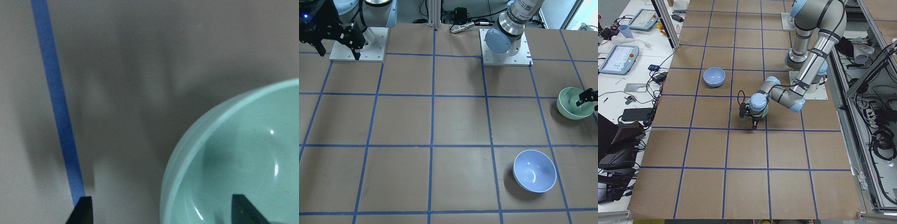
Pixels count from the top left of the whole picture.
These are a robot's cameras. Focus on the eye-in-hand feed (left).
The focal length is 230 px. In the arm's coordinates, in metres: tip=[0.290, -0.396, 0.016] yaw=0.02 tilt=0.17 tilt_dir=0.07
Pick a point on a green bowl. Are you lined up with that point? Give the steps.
Green bowl: pixel (244, 158)
Where the gripper would land: (155, 190)
Offset right in the image ≈ 0.070 m
Offset up in the image ≈ 0.025 m
Image right, in the arm's axes = (cos(yaw), sin(yaw)) = (cos(0.02), sin(0.02)) = (1.000, 0.020)
Image up, in the arm's axes = (-sin(yaw), cos(yaw)) = (-0.020, 1.000)
Move = offset right · image right + offset up · image up = 0.070 · (1.000, 0.020) + 0.025 · (-0.020, 1.000) = (0.070, 0.026) m
Target = tip + move = (0.290, -0.396) + (0.070, 0.026) = (0.360, -0.370) m
Distance to move = √(0.070² + 0.026²) = 0.075 m
Lined up (within 0.02 m)? 0.075 ≥ 0.02, so no
